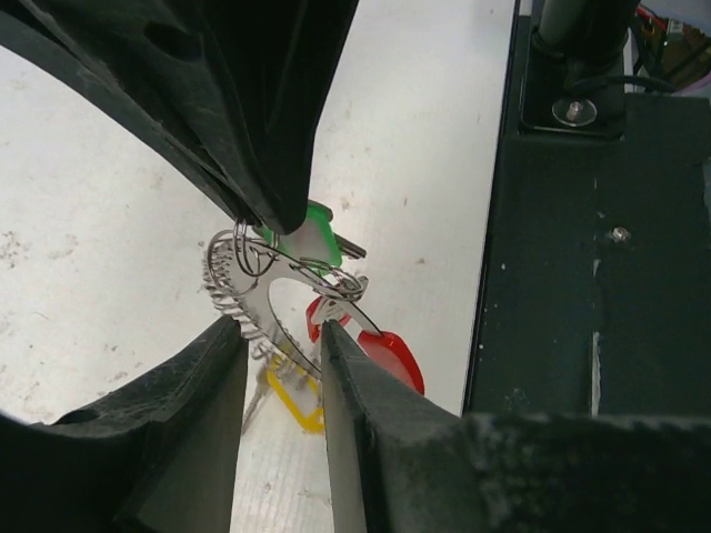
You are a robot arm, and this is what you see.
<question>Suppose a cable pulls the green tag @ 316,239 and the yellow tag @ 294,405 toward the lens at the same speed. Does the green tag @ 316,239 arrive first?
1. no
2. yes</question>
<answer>2. yes</answer>
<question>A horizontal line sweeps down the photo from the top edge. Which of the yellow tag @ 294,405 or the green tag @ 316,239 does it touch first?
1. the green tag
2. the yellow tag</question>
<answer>1. the green tag</answer>
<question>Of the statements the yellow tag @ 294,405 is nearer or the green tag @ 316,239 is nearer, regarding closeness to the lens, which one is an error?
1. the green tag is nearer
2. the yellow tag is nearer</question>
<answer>2. the yellow tag is nearer</answer>
